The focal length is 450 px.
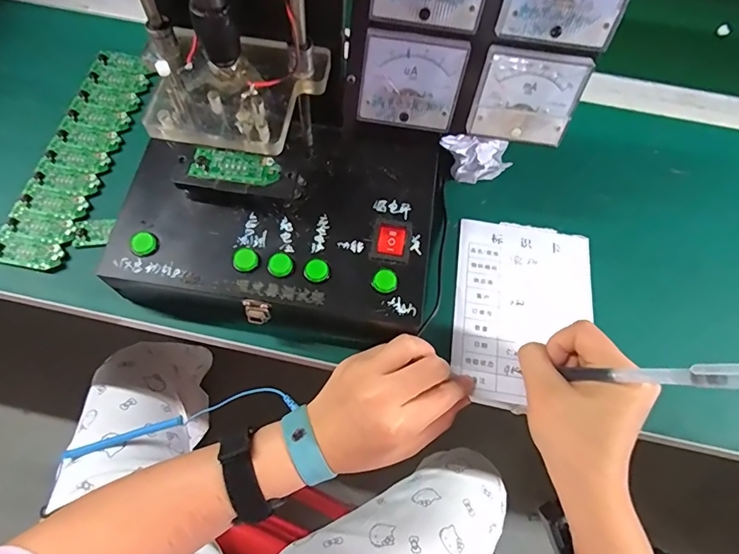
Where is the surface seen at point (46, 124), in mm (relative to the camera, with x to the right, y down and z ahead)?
(-291, -138, 393)

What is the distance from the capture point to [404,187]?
13.23 inches

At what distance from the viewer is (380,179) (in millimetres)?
337

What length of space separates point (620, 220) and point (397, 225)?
0.684 feet

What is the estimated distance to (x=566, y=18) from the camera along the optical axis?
270mm

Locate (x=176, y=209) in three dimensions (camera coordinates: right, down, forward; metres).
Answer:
(-0.137, -0.047, 0.313)

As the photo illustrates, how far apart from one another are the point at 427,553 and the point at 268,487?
0.26 meters

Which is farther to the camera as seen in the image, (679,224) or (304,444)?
(679,224)

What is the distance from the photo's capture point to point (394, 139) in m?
0.35

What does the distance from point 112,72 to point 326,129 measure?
23.2 centimetres

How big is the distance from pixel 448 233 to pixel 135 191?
24.2cm

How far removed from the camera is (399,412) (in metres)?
0.28

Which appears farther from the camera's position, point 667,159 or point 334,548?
point 334,548

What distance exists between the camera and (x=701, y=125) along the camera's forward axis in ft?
1.45

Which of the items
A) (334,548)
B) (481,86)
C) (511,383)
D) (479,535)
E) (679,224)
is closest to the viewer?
(481,86)

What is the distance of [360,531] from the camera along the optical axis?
49.4 cm

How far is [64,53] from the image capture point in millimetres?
419

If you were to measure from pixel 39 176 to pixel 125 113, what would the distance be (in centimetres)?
9.0

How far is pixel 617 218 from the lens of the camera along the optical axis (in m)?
0.40

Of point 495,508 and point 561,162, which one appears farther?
point 495,508

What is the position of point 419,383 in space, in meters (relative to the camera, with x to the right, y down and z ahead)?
(0.031, 0.068, 0.292)

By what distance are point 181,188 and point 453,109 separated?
0.635 feet

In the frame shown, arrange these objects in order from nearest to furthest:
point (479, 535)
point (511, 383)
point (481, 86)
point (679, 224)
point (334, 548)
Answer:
point (481, 86) < point (511, 383) < point (679, 224) < point (334, 548) < point (479, 535)
